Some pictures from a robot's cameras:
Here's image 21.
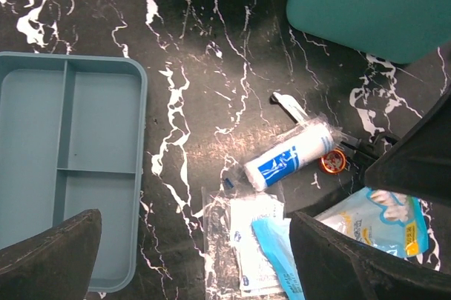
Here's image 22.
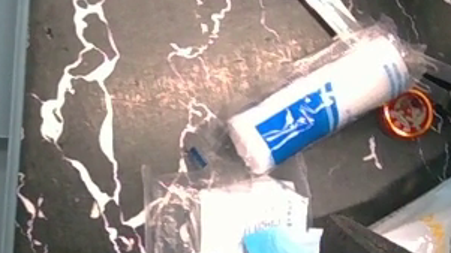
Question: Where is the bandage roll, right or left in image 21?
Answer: Right

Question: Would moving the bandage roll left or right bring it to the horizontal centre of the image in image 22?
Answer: Left

